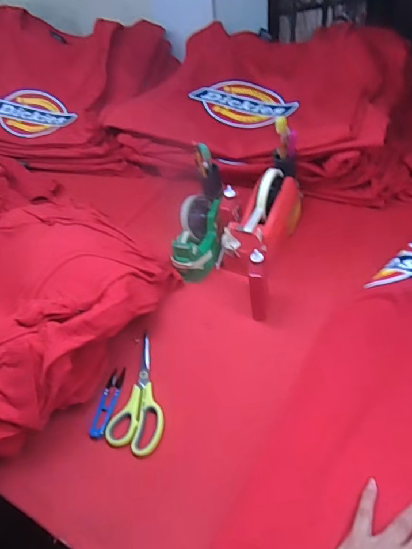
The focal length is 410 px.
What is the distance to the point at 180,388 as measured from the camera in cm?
57.1

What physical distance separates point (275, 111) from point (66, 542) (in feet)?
2.763

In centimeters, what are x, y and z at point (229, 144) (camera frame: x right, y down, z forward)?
(4.7, -26.1, 81.6)

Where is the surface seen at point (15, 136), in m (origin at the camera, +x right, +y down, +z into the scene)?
(-0.488, -0.353, 1.040)

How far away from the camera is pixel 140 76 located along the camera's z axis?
3.372 feet

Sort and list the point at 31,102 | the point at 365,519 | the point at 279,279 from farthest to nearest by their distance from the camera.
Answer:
the point at 31,102
the point at 279,279
the point at 365,519

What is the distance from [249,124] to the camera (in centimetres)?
84.9

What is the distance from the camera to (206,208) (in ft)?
2.340

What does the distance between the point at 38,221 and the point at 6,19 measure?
2.363 feet

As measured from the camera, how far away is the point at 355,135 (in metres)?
0.671

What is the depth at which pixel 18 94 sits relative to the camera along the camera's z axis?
1077mm

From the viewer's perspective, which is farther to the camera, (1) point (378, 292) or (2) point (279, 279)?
(2) point (279, 279)

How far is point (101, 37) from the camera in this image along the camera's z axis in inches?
40.88

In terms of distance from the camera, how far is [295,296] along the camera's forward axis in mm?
634

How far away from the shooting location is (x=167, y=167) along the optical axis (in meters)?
0.897

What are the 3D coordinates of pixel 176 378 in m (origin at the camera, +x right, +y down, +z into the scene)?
(-0.042, 0.149, 0.579)

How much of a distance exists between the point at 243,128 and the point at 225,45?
302 mm

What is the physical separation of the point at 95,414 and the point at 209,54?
0.864m

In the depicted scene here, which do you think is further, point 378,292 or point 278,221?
point 278,221

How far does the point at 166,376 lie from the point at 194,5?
37.59 inches

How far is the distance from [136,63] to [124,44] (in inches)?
2.37

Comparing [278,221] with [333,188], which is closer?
[278,221]

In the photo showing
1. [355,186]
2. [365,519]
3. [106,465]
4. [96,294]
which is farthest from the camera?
[355,186]
